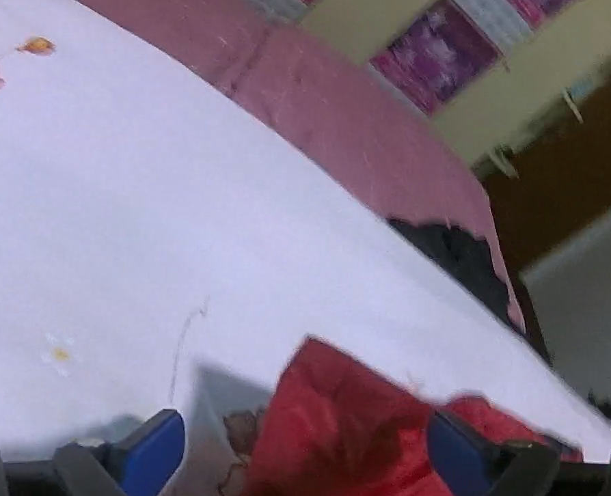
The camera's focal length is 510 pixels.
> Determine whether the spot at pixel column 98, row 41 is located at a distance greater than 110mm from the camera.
yes
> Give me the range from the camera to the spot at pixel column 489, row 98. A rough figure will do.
2230mm from the camera.
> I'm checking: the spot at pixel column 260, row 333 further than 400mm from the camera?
no
